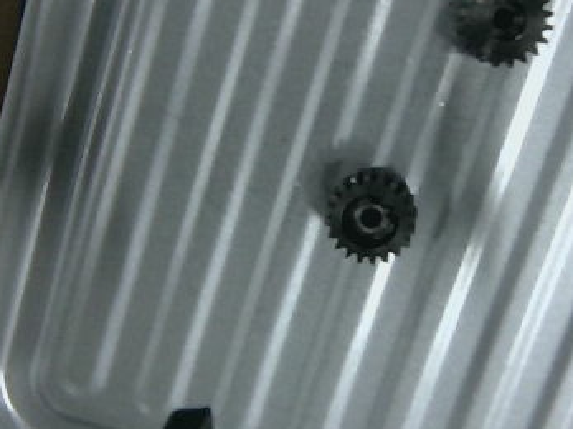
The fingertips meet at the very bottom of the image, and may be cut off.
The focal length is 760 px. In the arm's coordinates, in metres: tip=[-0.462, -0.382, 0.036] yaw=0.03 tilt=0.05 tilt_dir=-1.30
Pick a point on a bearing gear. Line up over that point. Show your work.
Bearing gear: at (370, 203)
Spot straight below the gripper: (432, 354)
Gap right in the image ≈ -0.016 m
Gap up in the image ≈ 0.041 m
Image right, in the arm's axes = (cos(yaw), sin(yaw)) = (cos(0.03), sin(0.03)) = (1.000, 0.030)
Image up, in the arm's axes = (-sin(yaw), cos(yaw)) = (-0.030, 1.000)
Move = gap right * image right + gap up * image up = -0.016 * (1.000, 0.030) + 0.041 * (-0.030, 1.000) = (-0.017, 0.041) m
New position = tip + move = (-0.462, -0.382) + (-0.017, 0.041) = (-0.479, -0.341) m
Distance to move = sqrt((-0.017)^2 + 0.041^2) = 0.044 m
Lined up to begin with (within 0.02 m)? 0.044 >= 0.02, so no
